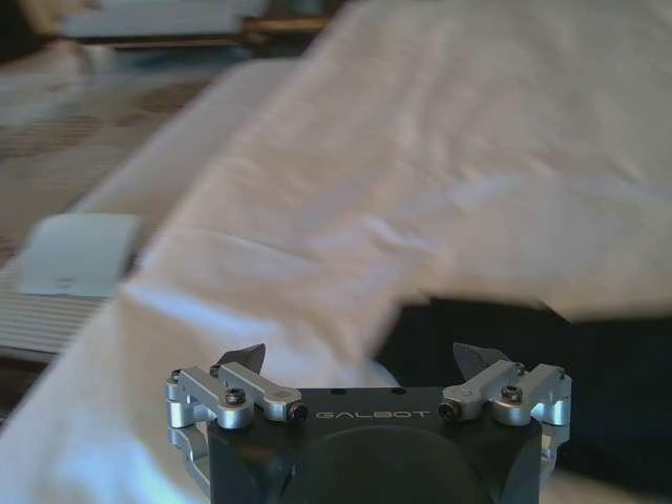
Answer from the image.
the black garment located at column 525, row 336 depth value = 33.6 cm.
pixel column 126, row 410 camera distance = 29.7 cm.
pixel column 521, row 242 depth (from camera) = 43.3 cm.
